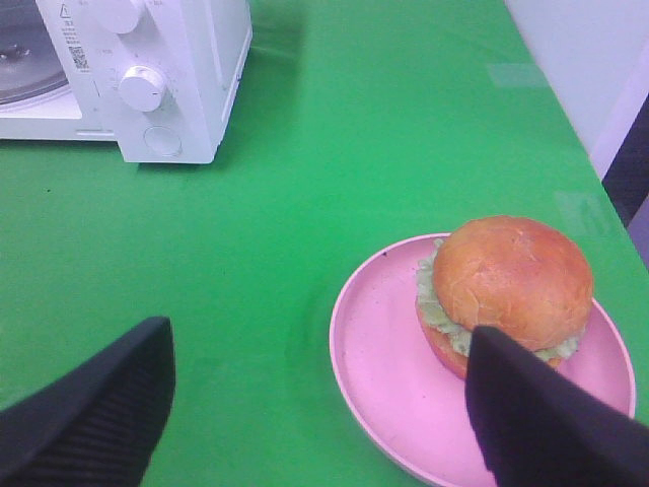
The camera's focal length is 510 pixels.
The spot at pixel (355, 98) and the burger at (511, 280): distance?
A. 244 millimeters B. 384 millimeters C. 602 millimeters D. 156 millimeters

B. 384 millimeters

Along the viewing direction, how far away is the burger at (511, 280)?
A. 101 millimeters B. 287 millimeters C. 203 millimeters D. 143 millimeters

B. 287 millimeters

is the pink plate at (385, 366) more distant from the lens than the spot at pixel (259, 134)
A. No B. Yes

A. No

